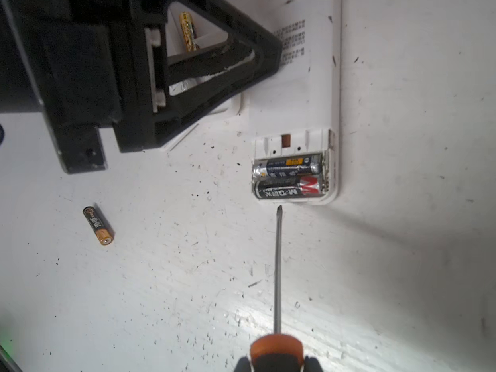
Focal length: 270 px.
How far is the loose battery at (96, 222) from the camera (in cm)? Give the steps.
True span ≈ 4.3 cm
Opposite edges: (88, 206), (109, 244)
Apparent span = √((109 - 88)² + (244 - 206)²) = 43 px
Depth = focal length × true span / apparent span = 270 × 4.3 / 43 = 27.0 cm
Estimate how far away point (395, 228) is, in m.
0.137
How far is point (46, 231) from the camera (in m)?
0.310
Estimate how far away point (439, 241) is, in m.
0.127
